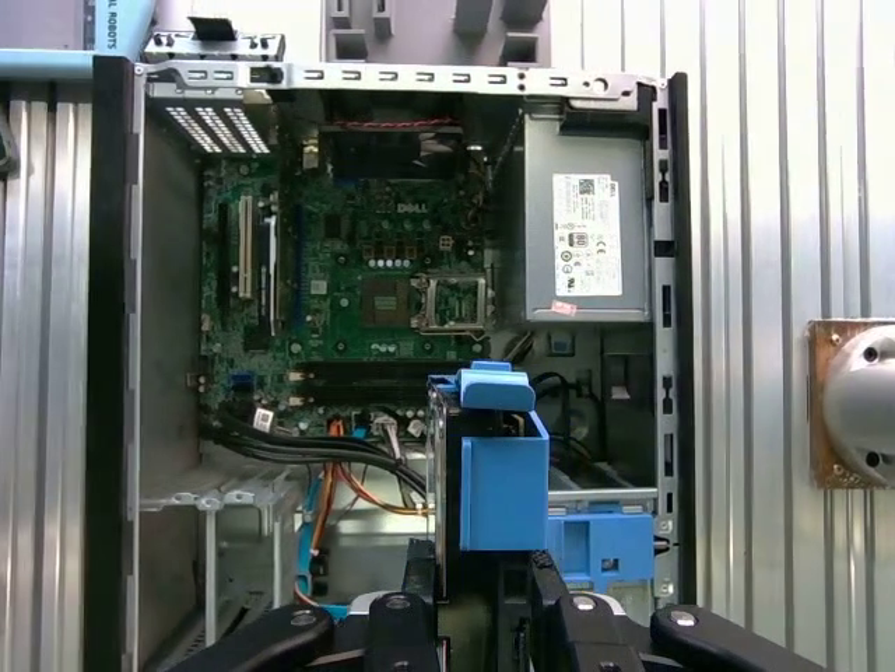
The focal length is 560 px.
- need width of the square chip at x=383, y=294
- about 4.0 cm
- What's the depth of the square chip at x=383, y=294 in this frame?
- about 47.8 cm
